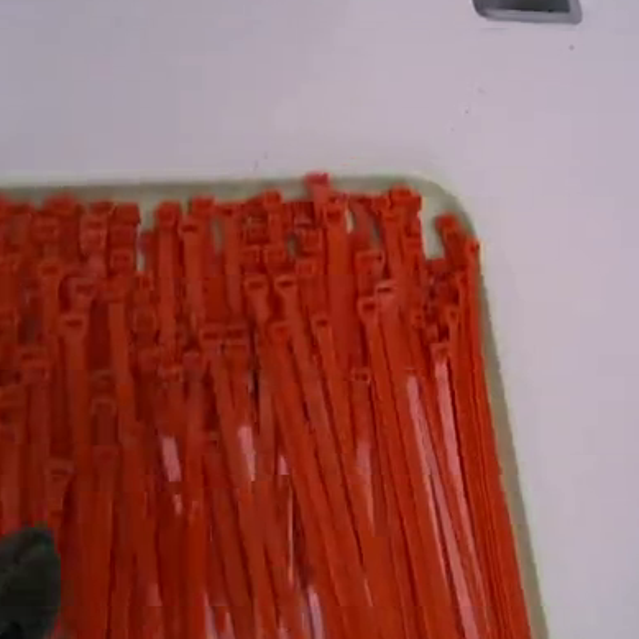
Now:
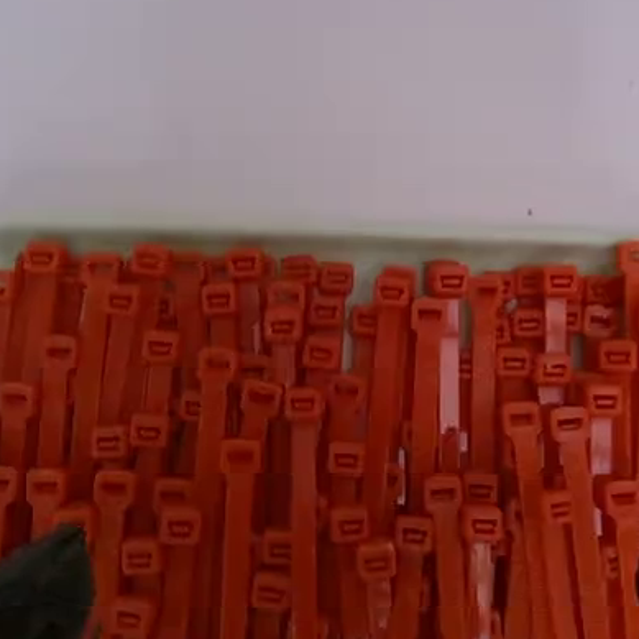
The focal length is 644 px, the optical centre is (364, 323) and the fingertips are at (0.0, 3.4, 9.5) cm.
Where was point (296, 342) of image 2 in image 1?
[104, 252]
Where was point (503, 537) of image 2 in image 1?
[252, 357]
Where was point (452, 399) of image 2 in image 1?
[212, 280]
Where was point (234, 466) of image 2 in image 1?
[69, 329]
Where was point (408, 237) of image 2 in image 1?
[174, 183]
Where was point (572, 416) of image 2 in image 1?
[286, 279]
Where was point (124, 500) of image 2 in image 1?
out of view
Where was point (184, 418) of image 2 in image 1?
[30, 307]
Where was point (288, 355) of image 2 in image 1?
[99, 260]
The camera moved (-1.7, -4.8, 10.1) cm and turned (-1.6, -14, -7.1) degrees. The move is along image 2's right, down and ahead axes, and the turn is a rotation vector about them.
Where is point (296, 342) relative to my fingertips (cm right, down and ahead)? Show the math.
Same point in image 1: (104, 252)
Lens distortion: small
With the camera's turn undone = (104, 252) rotated by (1.6, 14, 7.1) degrees = (284, 218)
Disparity in y = 218 − 342 = -124 px
Pixels from centre = 218 − 323 = -105 px
Depth = (focal length × move down − pixels from centre × move ahead) / disparity = (644 × (-4.8) − (-105) × 10.1) / (-124) = (-3091.2 − (-1060.5)) / (-124) = -2030.7 / (-124) = 16.4 cm
Right of the camera = (x − centre x) × depth / focal length = (296 − 364) × 16.4 / 644 = -1.7 cm
Down from the camera = (y − centre y) × depth / focal length = (342 − 323) × 16.4 / 644 = 0.5 cm
From the fingertips = (right, down, depth) − fingertips = (-1.7, 0.5, 16.4) − (0.0, 3.4, 9.5) = (-1.7, -2.9, 6.9) cm
Between the fingers? no
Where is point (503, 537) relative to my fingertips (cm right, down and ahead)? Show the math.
Same point in image 1: (252, 357)
Lens distortion: small
With the camera's turn undone = (252, 357) rotated by (1.6, 14, 7.1) degrees = (408, 334)
Disparity in y = 334 − 537 = -203 px
Pixels from centre = 334 − 323 = 11 px
Depth = (focal length × move down − pixels from centre × move ahead) / disparity = (644 × (-4.8) − 11 × 10.1) / (-203) = (-3091.2 − 111.1) / (-203) = -3202.3 / (-203) = 15.8 cm
Right of the camera = (x − centre x) × depth / focal length = (503 − 364) × 15.8 / 644 = 3.4 cm
Down from the camera = (y − centre y) × depth / focal length = (537 − 323) × 15.8 / 644 = 5.3 cm
From the fingertips = (right, down, depth) − fingertips = (3.4, 5.3, 15.8) − (0.0, 3.4, 9.5) = (3.4, 1.9, 6.3) cm
Between the fingers? no
